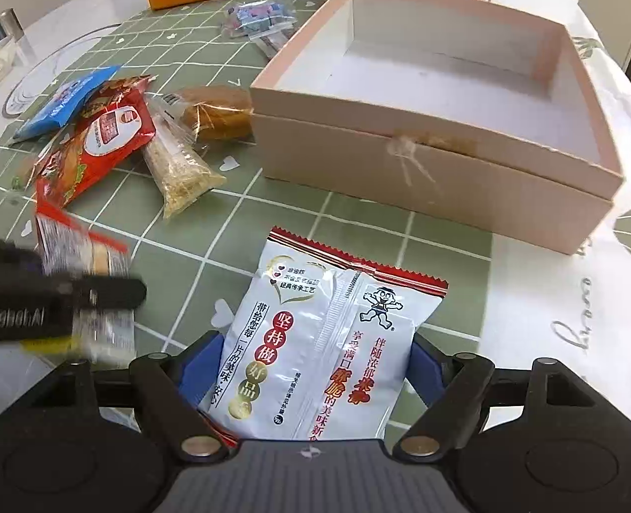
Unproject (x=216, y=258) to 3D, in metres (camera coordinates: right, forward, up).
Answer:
(-0.056, 0.205, -0.002)

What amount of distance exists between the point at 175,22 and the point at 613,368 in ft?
1.931

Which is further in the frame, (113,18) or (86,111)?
(113,18)

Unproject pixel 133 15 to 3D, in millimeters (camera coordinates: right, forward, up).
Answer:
(-310, 480, 409)

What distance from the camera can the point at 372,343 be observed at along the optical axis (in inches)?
4.97

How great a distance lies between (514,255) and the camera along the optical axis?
190mm

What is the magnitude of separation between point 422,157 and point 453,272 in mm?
62

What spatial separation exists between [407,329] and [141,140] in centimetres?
22.0

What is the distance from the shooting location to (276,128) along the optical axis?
198 millimetres

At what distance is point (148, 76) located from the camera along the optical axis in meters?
0.312

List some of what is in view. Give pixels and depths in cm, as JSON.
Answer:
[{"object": "red chicken-print packet", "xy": [99, 146], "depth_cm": 24.1}, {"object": "blue packet", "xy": [67, 99], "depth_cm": 27.6}, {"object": "wrapped bun", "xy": [217, 111], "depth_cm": 22.9}, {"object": "open pink box", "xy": [435, 161], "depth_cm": 17.1}, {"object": "white rice-cracker packet", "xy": [326, 340], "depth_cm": 12.9}, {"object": "round worktop", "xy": [356, 211], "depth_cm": 21.4}]

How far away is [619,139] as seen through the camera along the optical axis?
0.227 m

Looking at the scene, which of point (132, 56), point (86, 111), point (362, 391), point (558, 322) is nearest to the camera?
point (362, 391)

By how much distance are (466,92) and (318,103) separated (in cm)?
16.7

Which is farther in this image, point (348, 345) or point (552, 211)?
point (552, 211)

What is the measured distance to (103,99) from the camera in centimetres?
29.9

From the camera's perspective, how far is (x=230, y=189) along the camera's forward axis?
0.231m

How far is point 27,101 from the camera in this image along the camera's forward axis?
14.87 inches
